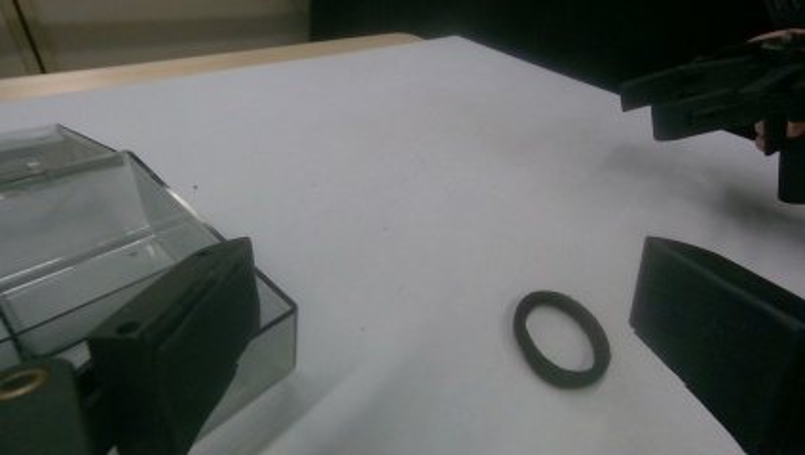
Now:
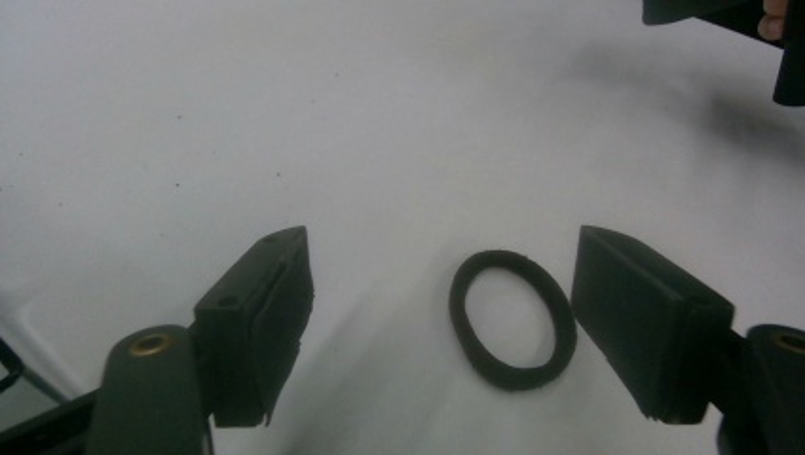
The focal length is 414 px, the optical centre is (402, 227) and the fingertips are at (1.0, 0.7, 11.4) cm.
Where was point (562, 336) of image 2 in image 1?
[599, 357]
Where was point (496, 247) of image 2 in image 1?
[548, 288]
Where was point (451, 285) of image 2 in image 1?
[514, 312]
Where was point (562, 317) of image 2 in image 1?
[599, 345]
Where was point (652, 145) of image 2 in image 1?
[674, 222]
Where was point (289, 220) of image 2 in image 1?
[380, 261]
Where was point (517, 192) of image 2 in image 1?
[563, 251]
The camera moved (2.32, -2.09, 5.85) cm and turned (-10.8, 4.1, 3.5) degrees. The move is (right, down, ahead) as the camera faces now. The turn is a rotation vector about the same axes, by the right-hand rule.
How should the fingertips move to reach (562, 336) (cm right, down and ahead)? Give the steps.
Same point in image 1: (599, 357)
Lens distortion: small
With the camera's turn undone = (599, 357) rotated by (10.8, -4.1, -3.5) degrees = (562, 262)
Disparity in y = 262 − 336 = -74 px
Pixels from centre = 262 − 227 = 35 px
Depth = (focal length × move down − pixels from centre × move ahead) / disparity = (414 × (-2.09) − 35 × 5.85) / (-74) = (-865.26 − 204.75) / (-74) = -1070.01 / (-74) = 14.5 cm
Right of the camera = (x − centre x) × depth / focal length = (562 − 402) × 14.5 / 414 = 5.6 cm
Down from the camera = (y − centre y) × depth / focal length = (336 − 227) × 14.5 / 414 = 3.8 cm
From the fingertips = (right, down, depth) − fingertips = (5.6, 3.8, 14.5) − (1.0, 0.7, 11.4) = (4.6, 3.1, 3.1) cm
Between the fingers? no
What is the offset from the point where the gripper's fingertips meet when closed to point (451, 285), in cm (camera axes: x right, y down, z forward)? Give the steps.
Same point in image 1: (514, 312)
Lens distortion: small
With the camera's turn undone = (514, 312) rotated by (10.8, -4.1, -3.5) degrees = (483, 226)
Disparity in y = 226 − 285 = -59 px
Pixels from centre = 226 − 227 = -1 px
Depth = (focal length × move down − pixels from centre × move ahead) / disparity = (414 × (-2.09) − (-1) × 5.85) / (-59) = (-865.26 − (-5.85)) / (-59) = -859.41 / (-59) = 14.6 cm
Right of the camera = (x − centre x) × depth / focal length = (451 − 402) × 14.6 / 414 = 1.7 cm
Down from the camera = (y − centre y) × depth / focal length = (285 − 227) × 14.6 / 414 = 2.0 cm
From the fingertips = (right, down, depth) − fingertips = (1.7, 2.0, 14.6) − (1.0, 0.7, 11.4) = (0.7, 1.3, 3.2) cm
Between the fingers? no
